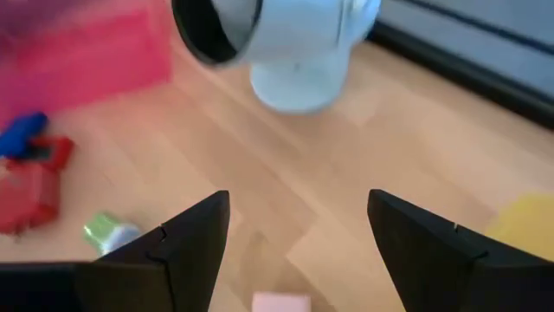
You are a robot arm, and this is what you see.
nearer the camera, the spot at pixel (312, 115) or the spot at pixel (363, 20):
The spot at pixel (363, 20).
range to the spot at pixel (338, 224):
24 cm.
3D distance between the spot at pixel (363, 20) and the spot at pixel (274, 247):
20 cm.
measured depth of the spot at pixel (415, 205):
9 cm.
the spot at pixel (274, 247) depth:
23 cm.
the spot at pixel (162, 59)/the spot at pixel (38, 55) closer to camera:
The spot at pixel (162, 59).
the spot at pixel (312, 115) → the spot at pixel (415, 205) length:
21 cm.
